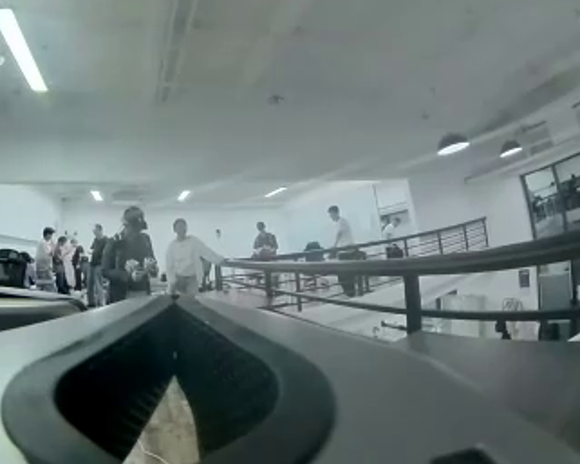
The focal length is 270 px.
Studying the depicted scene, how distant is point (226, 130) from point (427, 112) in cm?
406.1

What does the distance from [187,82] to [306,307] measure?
3771mm

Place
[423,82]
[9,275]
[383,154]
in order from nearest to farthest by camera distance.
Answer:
[9,275], [423,82], [383,154]

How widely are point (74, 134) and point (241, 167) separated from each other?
244.6 centimetres

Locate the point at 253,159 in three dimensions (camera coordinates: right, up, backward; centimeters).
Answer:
(-49.7, 105.7, -401.4)

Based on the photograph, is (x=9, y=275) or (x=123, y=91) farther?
(x=123, y=91)

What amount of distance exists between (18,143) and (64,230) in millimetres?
1803

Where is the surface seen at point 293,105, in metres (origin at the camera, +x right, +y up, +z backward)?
(0.156, 2.055, -4.391)

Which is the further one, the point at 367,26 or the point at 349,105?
the point at 349,105

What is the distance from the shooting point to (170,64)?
2649mm

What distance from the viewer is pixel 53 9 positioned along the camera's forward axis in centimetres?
132.2

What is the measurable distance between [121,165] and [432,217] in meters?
6.29

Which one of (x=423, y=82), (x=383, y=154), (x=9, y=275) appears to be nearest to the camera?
(x=9, y=275)

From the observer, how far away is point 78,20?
158.0 centimetres

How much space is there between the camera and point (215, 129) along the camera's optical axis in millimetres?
3754

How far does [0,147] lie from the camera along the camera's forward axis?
7.032 ft

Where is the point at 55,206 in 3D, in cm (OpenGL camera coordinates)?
(-389.6, 25.6, -352.4)

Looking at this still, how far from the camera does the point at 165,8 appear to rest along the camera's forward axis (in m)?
1.80

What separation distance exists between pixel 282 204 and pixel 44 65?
14.618 feet

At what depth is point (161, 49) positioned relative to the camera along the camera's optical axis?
2314 mm

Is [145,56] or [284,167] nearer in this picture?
[145,56]

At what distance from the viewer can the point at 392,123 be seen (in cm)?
535.8

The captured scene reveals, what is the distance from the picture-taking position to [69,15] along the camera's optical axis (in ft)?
4.83
